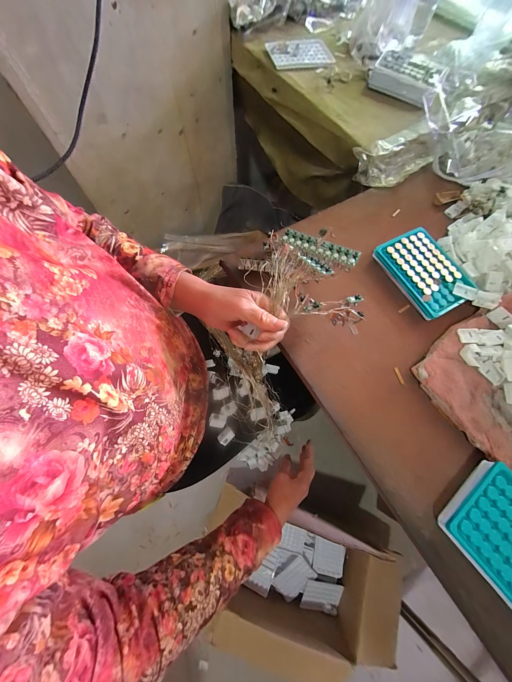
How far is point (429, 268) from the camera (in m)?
0.336
